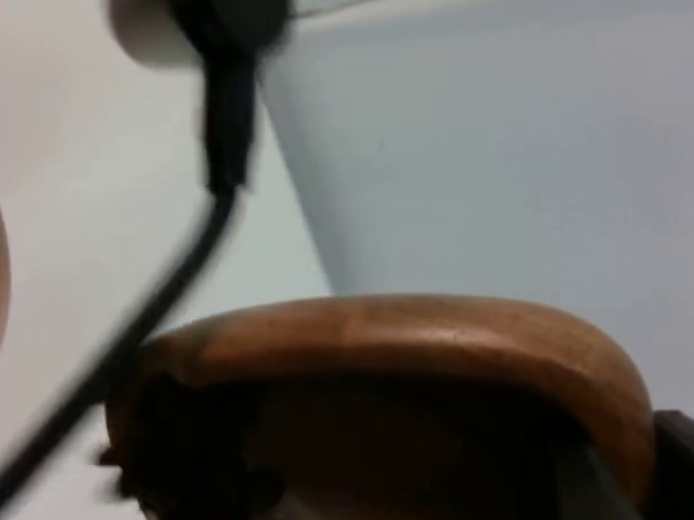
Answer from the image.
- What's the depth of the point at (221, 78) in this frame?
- 0.119 metres
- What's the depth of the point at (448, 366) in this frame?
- 0.097 metres
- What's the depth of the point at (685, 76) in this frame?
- 0.414 metres
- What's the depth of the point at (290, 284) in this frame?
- 0.602 metres
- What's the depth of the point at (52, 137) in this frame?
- 0.422 metres
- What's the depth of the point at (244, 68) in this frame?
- 0.120 metres
